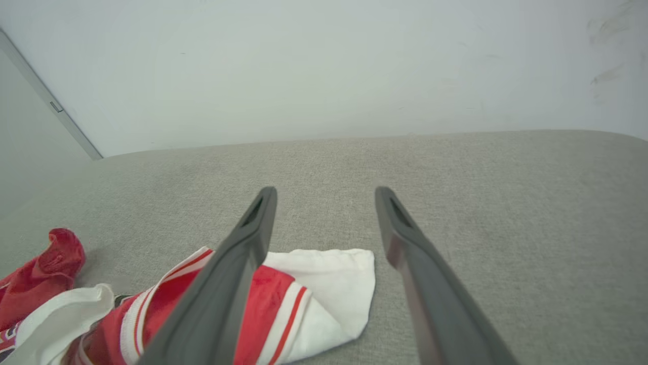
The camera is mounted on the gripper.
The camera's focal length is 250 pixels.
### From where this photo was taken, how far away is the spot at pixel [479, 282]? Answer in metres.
0.191

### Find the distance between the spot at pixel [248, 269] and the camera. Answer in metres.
0.075

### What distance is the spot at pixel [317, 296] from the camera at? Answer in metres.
0.201

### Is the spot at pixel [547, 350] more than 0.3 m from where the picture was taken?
No.

